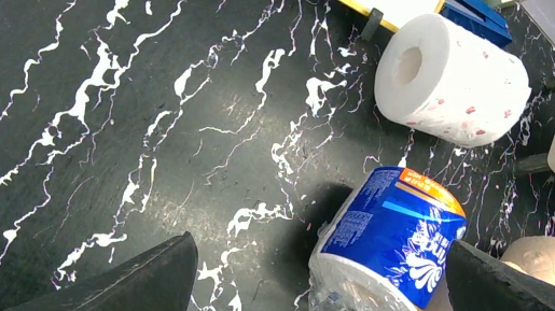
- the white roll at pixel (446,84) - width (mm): 99
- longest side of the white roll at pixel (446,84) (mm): 154
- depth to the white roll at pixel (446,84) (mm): 377
